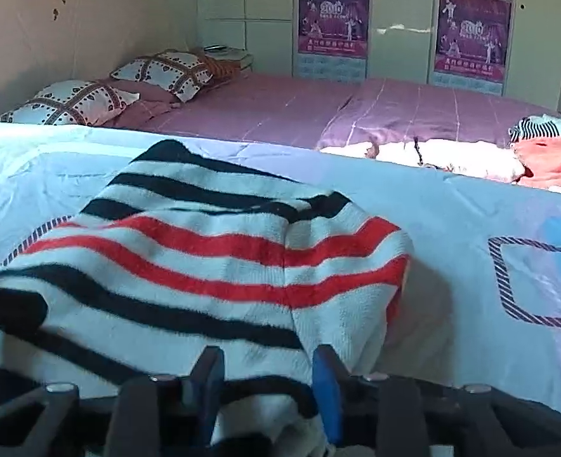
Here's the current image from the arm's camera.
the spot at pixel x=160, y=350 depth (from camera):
17.2cm
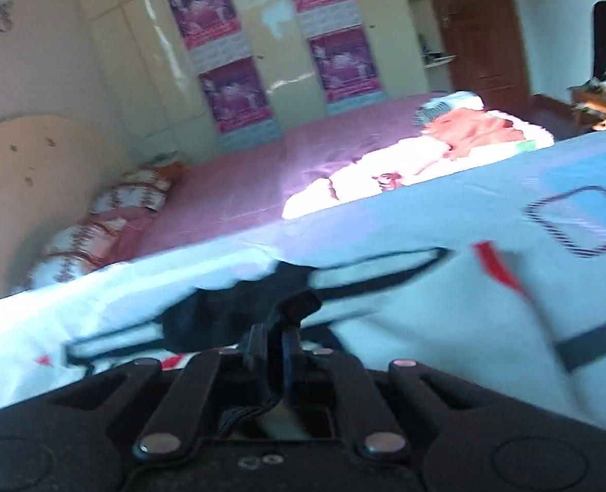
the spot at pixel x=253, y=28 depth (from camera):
215.7cm
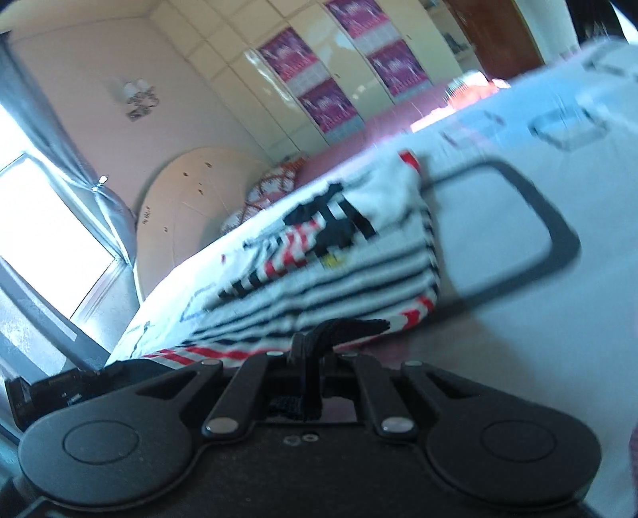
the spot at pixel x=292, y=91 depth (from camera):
240.7cm
